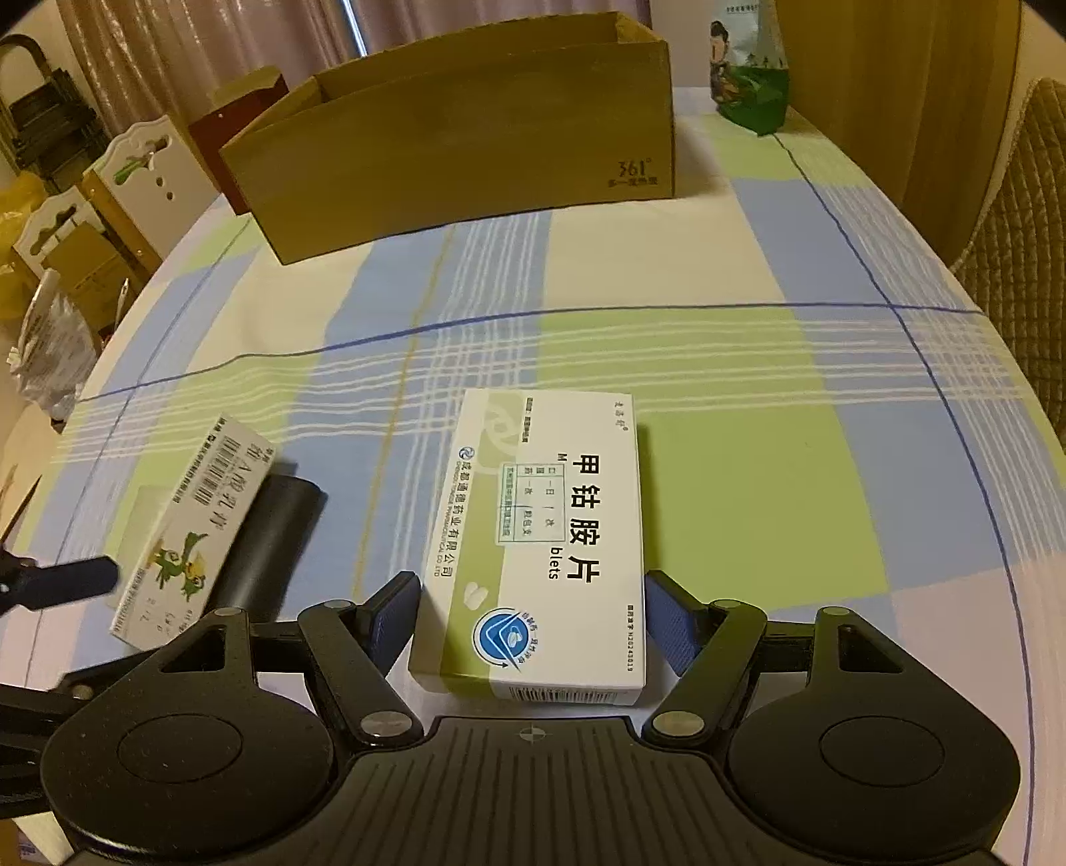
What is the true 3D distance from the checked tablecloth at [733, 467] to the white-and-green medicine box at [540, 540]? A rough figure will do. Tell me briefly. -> About 11 cm.
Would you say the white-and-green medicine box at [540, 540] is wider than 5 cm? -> yes
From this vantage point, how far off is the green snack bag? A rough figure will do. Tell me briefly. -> Somewhere near 34 cm.
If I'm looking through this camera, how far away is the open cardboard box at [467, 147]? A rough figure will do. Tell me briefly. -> Roughly 30 cm from the viewpoint.
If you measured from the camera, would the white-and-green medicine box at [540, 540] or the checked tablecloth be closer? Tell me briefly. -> The white-and-green medicine box, by the look of it.
